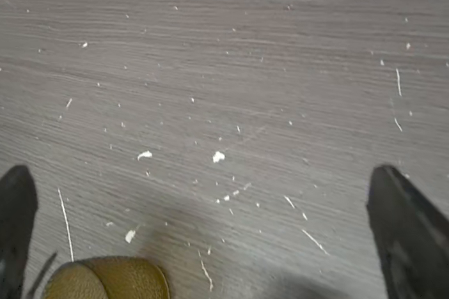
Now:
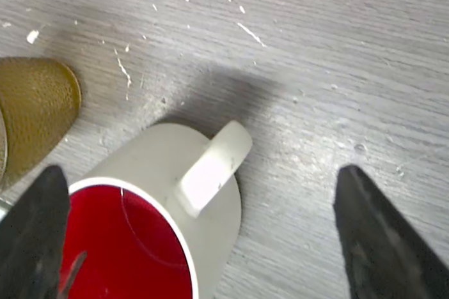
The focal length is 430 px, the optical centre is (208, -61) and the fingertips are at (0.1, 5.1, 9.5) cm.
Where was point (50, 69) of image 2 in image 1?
[145, 270]
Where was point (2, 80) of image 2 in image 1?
[110, 279]
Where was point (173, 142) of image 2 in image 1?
out of view
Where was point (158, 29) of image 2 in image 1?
[234, 232]
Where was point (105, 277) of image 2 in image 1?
out of view
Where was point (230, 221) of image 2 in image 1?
out of view
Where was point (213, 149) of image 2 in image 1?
out of view
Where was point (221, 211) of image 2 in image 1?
out of view
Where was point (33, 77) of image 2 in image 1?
[133, 276]
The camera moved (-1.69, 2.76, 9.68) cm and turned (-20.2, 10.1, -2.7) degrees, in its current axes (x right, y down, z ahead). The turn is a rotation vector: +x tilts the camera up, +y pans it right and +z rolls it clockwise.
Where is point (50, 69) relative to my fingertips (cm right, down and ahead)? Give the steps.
In image 1: (145, 270)
Lens distortion: small
Corrected for the turn = (145, 270) rotated by (20.2, -10.1, 2.7) degrees = (72, 77)
Parallax in x = 72 - 50 = 22 px
Pixels from centre = 72 - 208 = -136 px
Depth = (focal length * move right - pixels from centre * move ahead) / parallax = (430 * (-1.69) - (-136) * 9.68) / 22 = (-726.7 - (-1316.48)) / 22 = 589.78 / 22 = 26.8 cm
Right of the camera ~ -9.8 cm
Down from the camera ~ 7.5 cm
Offset = (right, down, depth) - fingertips = (-9.8, 7.5, 26.8) - (0.1, 5.1, 9.5) = (-9.9, 2.4, 17.3) cm
Is that point where the fingertips would close? no
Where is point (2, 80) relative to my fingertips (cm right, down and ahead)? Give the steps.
In image 1: (110, 279)
Lens distortion: small
Corrected for the turn = (110, 279) rotated by (20.2, -10.1, 2.7) degrees = (41, 85)
Parallax in x = 41 - 2 = 39 px
Pixels from centre = 41 - 208 = -167 px
Depth = (focal length * move right - pixels from centre * move ahead) / parallax = (430 * (-1.69) - (-167) * 9.68) / 39 = (-726.7 - (-1616.56)) / 39 = 889.86 / 39 = 22.8 cm
Right of the camera ~ -10.9 cm
Down from the camera ~ 7.0 cm
Offset = (right, down, depth) - fingertips = (-10.9, 7.0, 22.8) - (0.1, 5.1, 9.5) = (-11.0, 1.9, 13.3) cm
Is that point where the fingertips would close? no
